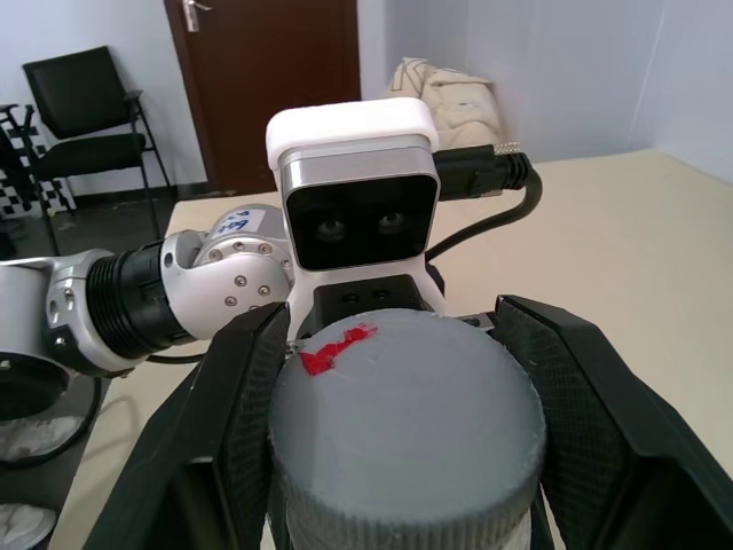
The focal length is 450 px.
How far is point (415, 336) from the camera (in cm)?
8.7
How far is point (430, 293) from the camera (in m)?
0.16
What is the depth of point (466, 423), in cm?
7.1
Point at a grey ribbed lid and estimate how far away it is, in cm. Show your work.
Location: (408, 447)
Edge pixels: (270, 429), (544, 429)
Size in pixels = 544 - 270 = 274 px
Real size ≈ 4.4 cm
Depth = focal length · real size / size in pixels = 450 · 4.4 / 274 = 7.2 cm
